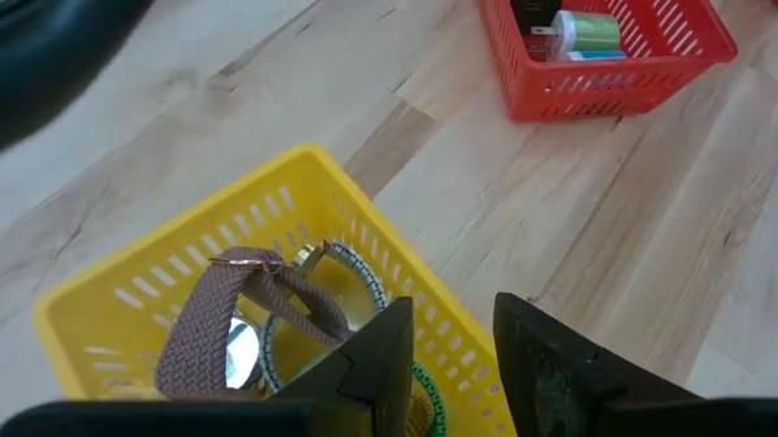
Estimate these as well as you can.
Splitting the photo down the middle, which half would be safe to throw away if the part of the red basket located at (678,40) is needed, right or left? left
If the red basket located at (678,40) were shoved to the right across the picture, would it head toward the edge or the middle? the edge
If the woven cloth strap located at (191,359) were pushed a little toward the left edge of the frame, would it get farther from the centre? yes
